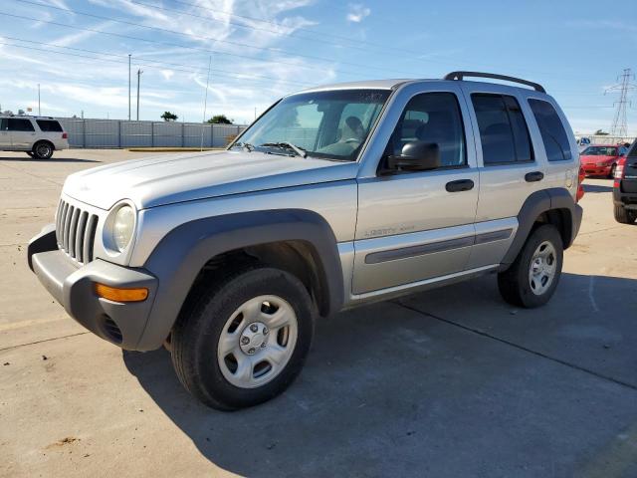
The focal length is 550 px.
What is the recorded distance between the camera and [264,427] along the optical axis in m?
3.04

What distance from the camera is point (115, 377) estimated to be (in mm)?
3543

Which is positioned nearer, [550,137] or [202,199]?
[202,199]

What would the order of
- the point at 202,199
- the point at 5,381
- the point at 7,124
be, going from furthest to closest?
the point at 7,124 > the point at 5,381 > the point at 202,199

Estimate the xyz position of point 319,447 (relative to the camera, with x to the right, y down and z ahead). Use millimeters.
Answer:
(8, 1080, 2861)

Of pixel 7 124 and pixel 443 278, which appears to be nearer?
pixel 443 278

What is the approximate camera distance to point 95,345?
4.02 metres

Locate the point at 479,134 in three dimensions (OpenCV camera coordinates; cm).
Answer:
(126, -81, 432)

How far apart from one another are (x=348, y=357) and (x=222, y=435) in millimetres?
1286

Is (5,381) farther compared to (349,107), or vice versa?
(349,107)

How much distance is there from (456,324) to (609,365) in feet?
3.94

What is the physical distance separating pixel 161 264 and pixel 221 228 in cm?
35

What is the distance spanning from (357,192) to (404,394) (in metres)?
1.29

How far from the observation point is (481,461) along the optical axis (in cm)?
279

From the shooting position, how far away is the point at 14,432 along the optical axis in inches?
114

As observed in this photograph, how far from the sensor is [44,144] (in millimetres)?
24047

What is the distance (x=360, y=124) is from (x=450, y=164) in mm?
784

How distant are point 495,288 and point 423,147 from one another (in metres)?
2.95

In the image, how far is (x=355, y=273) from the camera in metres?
3.54

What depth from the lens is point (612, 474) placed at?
8.90ft

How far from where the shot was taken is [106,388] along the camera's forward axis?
340 cm

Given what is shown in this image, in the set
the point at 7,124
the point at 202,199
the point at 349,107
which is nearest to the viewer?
the point at 202,199

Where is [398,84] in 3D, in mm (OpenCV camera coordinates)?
(574, -1109, 3959)
